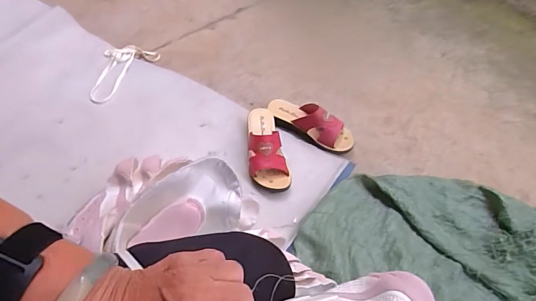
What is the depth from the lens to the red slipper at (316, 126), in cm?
93.7
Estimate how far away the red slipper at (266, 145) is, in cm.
87.6
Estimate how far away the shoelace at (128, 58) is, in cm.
107.1
